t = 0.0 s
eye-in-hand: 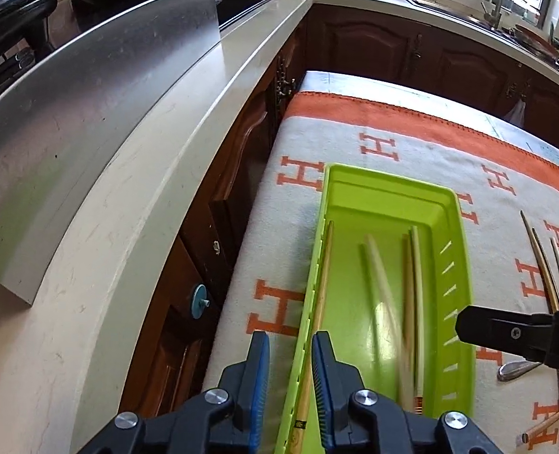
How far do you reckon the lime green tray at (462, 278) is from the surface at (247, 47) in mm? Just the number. 318
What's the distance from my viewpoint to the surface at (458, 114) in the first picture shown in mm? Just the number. 407
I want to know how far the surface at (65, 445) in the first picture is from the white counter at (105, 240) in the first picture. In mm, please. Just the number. 105
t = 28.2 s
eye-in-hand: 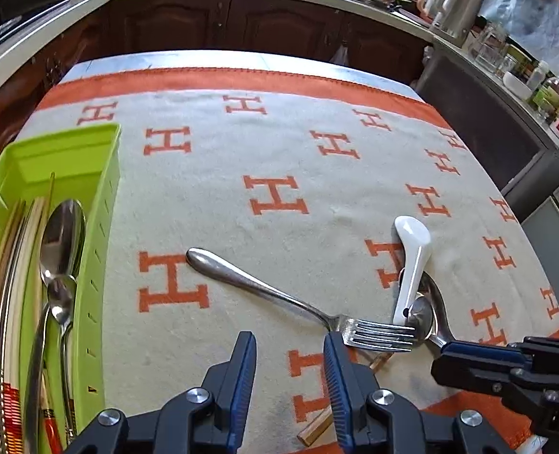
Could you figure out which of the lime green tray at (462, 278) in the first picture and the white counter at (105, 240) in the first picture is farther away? lime green tray
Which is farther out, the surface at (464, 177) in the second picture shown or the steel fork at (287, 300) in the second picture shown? surface at (464, 177) in the second picture shown
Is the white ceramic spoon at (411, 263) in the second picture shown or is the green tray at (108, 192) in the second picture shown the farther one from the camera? white ceramic spoon
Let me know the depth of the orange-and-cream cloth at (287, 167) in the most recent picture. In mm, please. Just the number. 270
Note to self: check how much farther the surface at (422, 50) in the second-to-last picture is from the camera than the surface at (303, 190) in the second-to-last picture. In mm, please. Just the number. 422
